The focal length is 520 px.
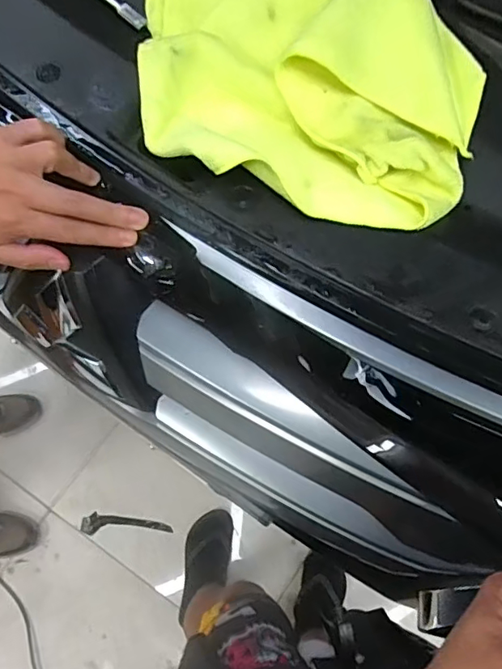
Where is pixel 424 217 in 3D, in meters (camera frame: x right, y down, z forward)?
(0.129, -0.086, 0.389)

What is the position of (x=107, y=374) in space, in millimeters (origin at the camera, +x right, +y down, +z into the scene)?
(-137, 39, 508)

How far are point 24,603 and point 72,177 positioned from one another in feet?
4.027

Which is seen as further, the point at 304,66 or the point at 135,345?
the point at 135,345

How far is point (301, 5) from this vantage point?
0.442 meters

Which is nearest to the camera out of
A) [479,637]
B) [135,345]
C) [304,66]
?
[479,637]

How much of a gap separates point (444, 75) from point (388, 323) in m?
0.206

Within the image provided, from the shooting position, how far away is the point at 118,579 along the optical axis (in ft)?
4.191

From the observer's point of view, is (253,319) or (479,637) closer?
(479,637)

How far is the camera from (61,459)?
4.578 feet

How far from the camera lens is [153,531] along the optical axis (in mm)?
1310

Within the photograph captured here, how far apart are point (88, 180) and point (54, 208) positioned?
38 mm

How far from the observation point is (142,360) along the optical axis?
1.574ft

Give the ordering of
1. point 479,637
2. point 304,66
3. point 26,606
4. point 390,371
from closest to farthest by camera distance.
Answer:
point 479,637 < point 390,371 < point 304,66 < point 26,606

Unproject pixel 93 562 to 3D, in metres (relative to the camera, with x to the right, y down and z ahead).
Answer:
(-0.391, 0.569, 1.288)

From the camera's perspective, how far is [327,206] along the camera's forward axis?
404 millimetres

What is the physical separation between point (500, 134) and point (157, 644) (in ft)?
4.192

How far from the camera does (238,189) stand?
0.421 m

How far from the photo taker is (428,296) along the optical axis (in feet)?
1.259

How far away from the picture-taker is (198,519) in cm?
130.2

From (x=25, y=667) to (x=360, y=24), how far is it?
1.455 meters

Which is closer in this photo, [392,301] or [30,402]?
[392,301]

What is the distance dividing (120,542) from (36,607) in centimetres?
25.0
